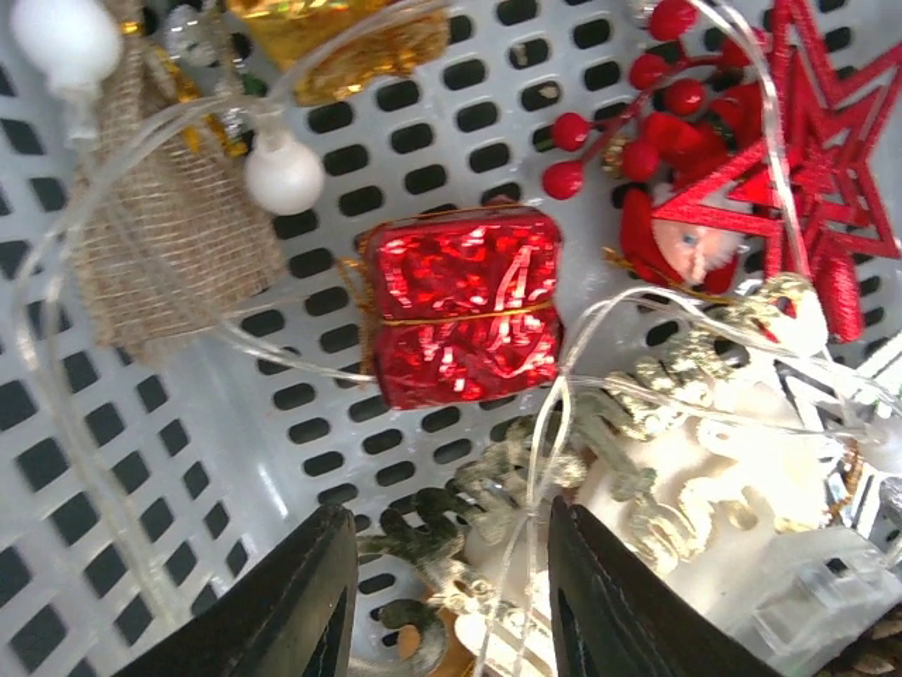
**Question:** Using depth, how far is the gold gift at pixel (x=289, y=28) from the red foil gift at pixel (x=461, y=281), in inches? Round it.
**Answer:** 2 inches.

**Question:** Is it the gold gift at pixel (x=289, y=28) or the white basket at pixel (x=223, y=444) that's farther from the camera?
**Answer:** The white basket.

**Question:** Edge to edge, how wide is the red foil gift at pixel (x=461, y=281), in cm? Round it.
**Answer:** 3 centimetres.

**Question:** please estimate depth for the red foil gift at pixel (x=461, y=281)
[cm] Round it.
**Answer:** 10 centimetres.

